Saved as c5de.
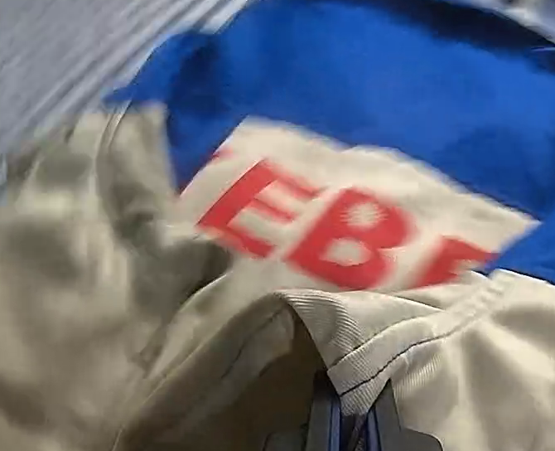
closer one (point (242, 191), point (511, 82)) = point (242, 191)
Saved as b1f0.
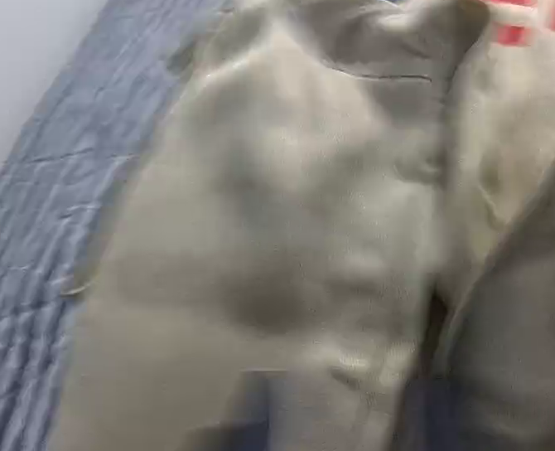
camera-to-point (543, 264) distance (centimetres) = 11.8
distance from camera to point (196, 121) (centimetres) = 18.5
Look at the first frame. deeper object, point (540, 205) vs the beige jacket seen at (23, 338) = point (540, 205)
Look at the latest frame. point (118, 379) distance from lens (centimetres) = 15.1
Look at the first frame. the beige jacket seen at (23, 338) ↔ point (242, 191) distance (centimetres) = 12.7
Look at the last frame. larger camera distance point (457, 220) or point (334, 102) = point (334, 102)
